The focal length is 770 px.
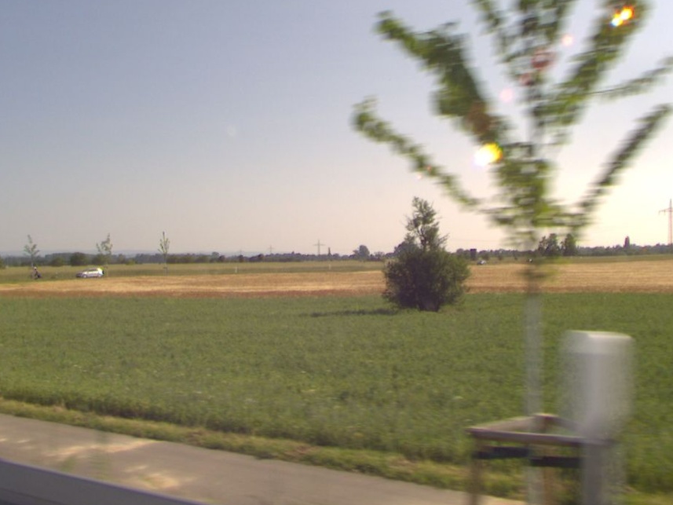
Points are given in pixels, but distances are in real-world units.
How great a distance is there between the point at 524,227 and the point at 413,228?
4095cm

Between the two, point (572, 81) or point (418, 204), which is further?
point (418, 204)

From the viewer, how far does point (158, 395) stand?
18.3 m

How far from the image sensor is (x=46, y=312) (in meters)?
43.6

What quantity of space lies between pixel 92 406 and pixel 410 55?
51.7 feet

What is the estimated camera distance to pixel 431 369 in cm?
2123

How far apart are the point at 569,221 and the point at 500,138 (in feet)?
2.35

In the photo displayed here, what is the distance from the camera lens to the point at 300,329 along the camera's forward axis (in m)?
33.9

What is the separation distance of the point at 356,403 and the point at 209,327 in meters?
19.6

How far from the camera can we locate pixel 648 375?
19.6 meters

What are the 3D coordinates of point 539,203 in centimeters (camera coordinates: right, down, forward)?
(118, -27, 450)

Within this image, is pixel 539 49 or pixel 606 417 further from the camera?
pixel 606 417

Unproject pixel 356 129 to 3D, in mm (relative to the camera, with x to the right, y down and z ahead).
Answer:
(126, -773, 5045)

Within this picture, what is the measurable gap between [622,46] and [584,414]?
1293 centimetres

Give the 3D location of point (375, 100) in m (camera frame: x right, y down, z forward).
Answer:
(0.24, -0.90, 4.77)

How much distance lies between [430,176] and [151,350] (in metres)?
23.7

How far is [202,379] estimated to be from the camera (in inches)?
772

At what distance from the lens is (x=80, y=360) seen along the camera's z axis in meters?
24.6

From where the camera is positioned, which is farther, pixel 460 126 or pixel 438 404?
pixel 438 404

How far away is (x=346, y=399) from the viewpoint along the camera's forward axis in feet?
59.6

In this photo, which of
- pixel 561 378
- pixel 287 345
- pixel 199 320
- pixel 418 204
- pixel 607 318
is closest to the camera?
pixel 561 378

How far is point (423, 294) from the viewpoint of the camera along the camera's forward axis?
43.6m

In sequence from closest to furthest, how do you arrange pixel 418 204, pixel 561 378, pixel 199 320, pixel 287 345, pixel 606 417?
pixel 606 417 < pixel 561 378 < pixel 287 345 < pixel 199 320 < pixel 418 204
